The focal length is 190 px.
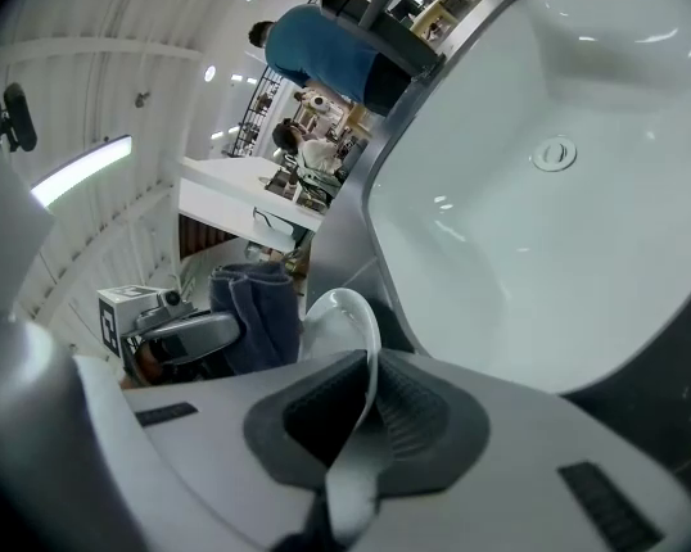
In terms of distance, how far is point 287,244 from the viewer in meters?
3.70

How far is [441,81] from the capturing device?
0.525 feet

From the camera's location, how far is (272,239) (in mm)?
3567

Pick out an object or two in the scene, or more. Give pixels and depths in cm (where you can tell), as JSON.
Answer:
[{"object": "plate", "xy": [342, 327]}, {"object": "cloth", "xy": [258, 312], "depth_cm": 15.0}]

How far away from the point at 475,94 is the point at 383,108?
2.840 feet

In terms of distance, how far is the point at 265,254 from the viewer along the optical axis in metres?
4.07

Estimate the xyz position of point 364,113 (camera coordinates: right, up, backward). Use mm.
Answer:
(105, 1167, -1110)

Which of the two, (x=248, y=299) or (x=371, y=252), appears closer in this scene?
(x=248, y=299)

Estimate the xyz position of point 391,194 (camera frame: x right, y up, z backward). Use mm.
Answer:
(62, 113, -247)

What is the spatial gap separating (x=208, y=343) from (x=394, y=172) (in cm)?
29.3

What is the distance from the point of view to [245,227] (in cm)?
332.8

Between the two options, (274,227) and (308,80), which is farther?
(274,227)

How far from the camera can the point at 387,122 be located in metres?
0.26

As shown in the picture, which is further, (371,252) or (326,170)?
(326,170)

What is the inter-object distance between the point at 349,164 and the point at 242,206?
2.69 metres

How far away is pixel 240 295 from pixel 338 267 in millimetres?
133

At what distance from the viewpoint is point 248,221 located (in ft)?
11.08

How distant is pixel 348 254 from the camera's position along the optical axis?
0.759 feet
